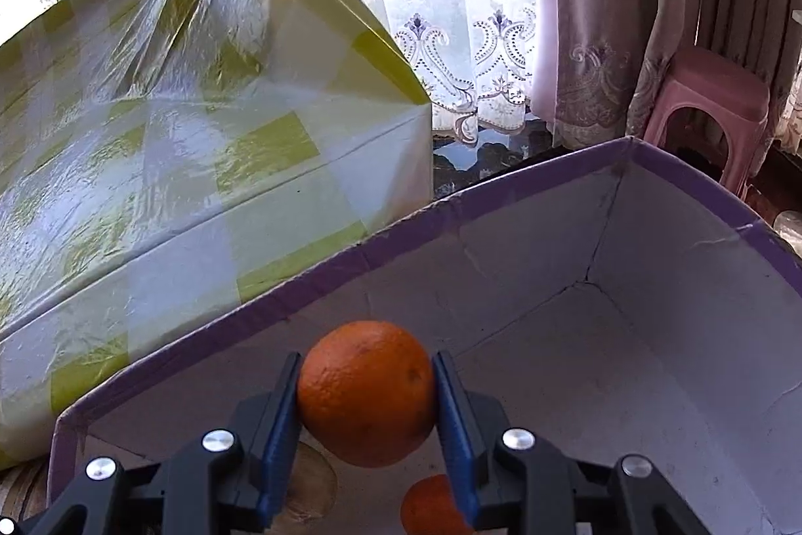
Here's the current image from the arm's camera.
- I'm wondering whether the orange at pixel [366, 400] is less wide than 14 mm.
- Nope.
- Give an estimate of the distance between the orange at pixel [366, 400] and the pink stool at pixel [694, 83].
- 39.2 in.
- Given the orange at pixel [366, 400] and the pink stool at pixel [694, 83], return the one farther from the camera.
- The pink stool.
